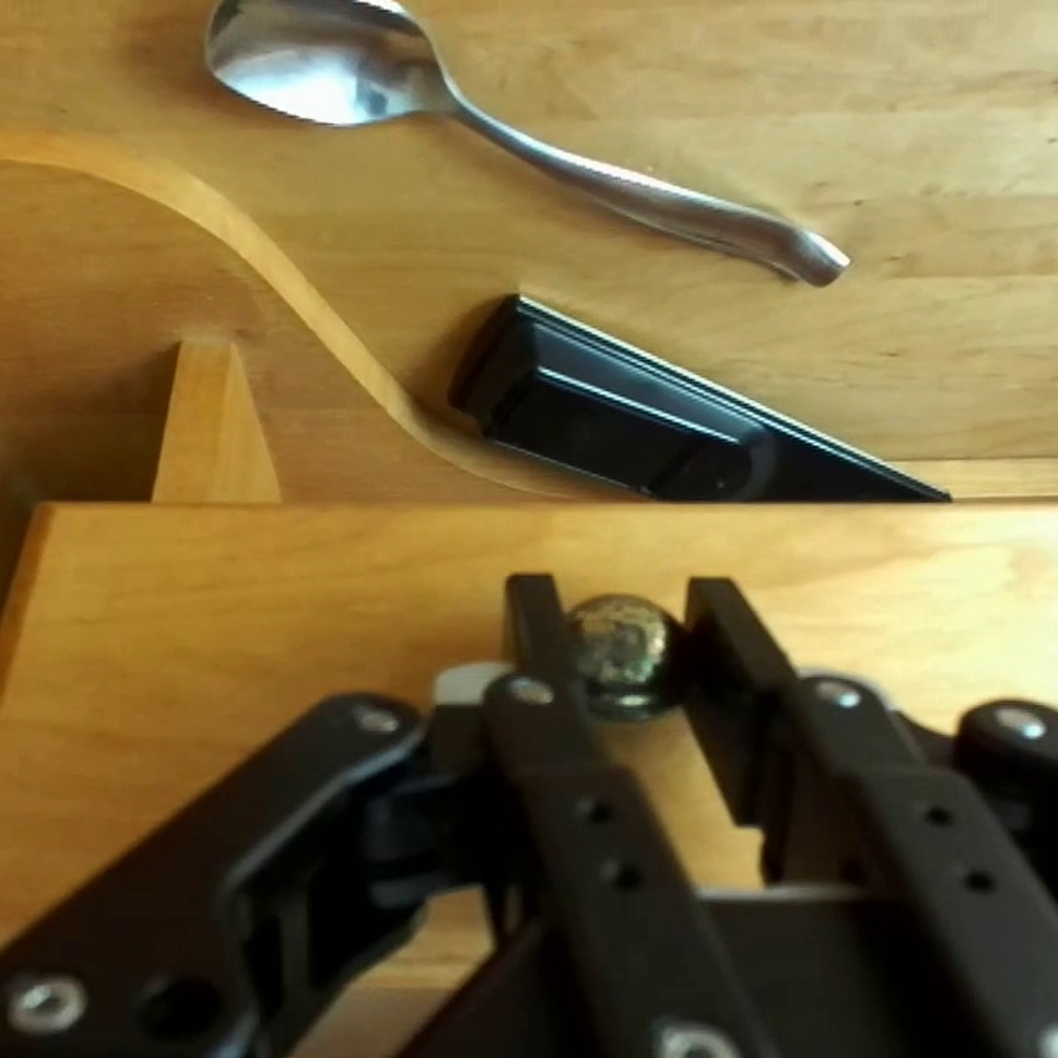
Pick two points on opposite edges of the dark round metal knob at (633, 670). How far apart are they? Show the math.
Physical size ≈ 2.0 cm
Opposite edges: (617, 593), (643, 717)
Size in the image = √((643 − 617)² + (717 − 593)²) = 127 px
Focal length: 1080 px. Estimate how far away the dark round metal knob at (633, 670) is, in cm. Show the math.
Distance from the camera = focal length × physical size / size in the image = 1080 × 2.0 / 127 = 17.0 cm
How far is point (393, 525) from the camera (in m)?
0.19
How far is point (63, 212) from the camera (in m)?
0.31
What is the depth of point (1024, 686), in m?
0.17
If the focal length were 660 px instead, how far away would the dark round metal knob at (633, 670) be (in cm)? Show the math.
Distance from the camera = focal length × physical size / size in the image = 660 × 2.0 / 127 = 10.4 cm
